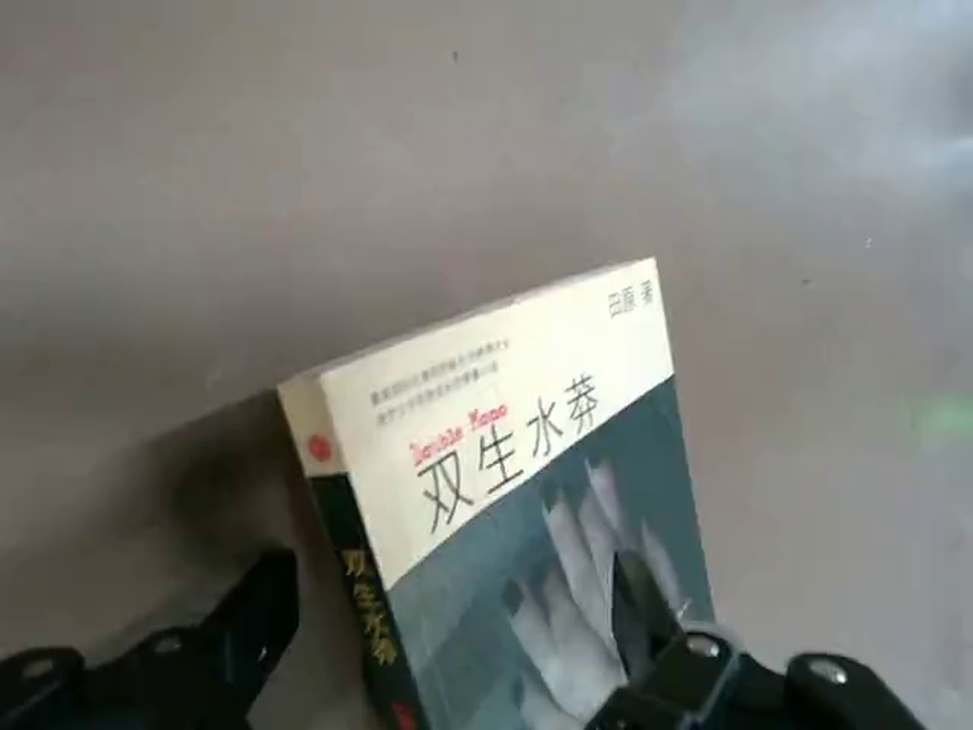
What's the lateral misalignment of the book at column 523, row 504 relative to the jaws in mm? No need to be exact.
18 millimetres to the right
How far must the end effector move forward until its tips are level with the book at column 523, row 504 in mm? No need to be exact.
17 millimetres
